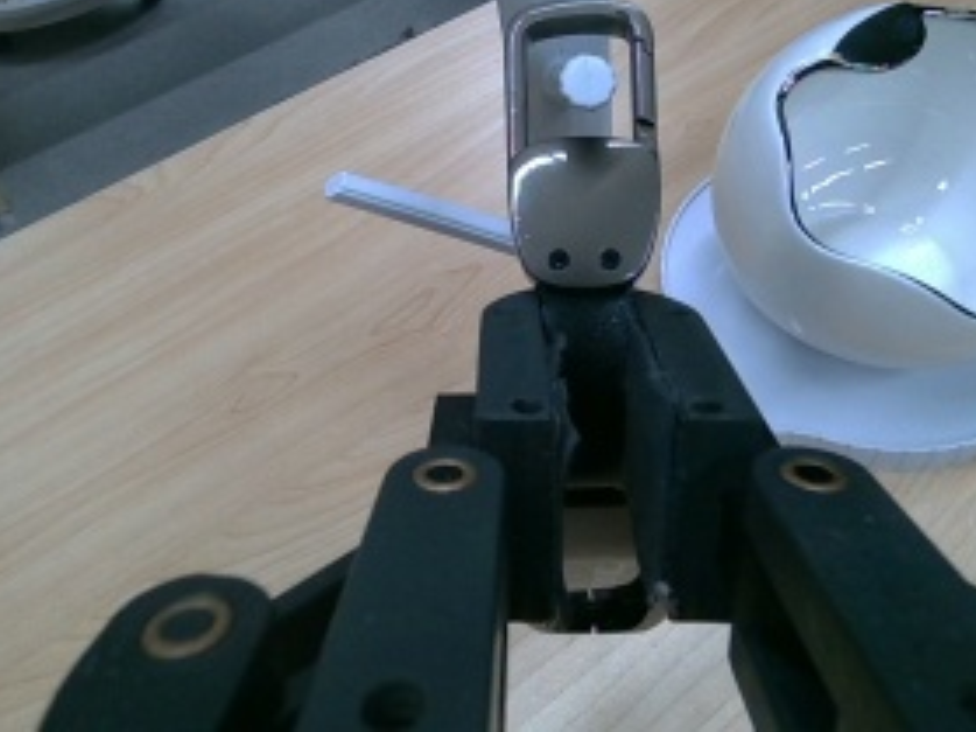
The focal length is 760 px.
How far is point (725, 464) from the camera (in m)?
0.080
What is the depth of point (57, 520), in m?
0.309
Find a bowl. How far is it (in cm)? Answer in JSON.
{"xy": [918, 173], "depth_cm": 31.4}
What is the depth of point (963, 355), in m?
0.250
